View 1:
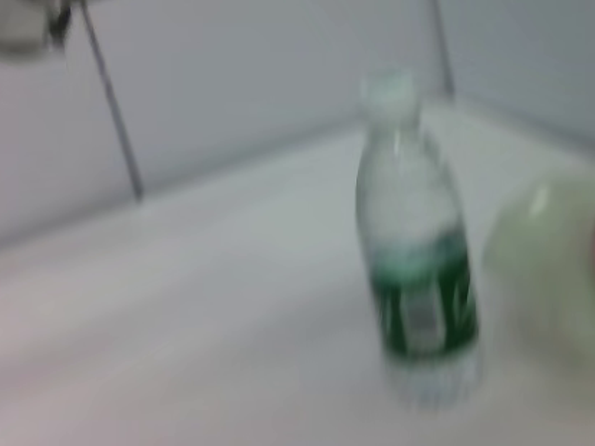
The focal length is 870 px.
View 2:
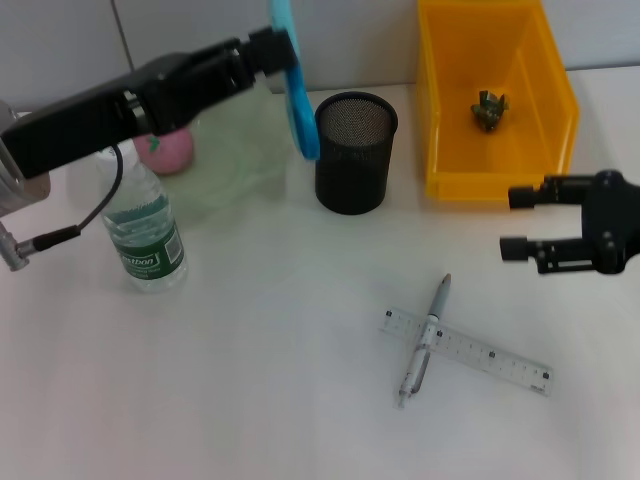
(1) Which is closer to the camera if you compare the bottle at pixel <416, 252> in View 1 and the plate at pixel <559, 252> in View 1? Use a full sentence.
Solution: Comparing how far the bottle at pixel <416, 252> in View 1 and the plate at pixel <559, 252> in View 1 are from the camera, the nearer is the bottle.
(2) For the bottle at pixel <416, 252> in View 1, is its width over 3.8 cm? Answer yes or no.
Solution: yes
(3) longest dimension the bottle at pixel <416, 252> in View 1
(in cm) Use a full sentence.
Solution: The physical length of the bottle at pixel <416, 252> in View 1 comes to roughly 18.7 cm.
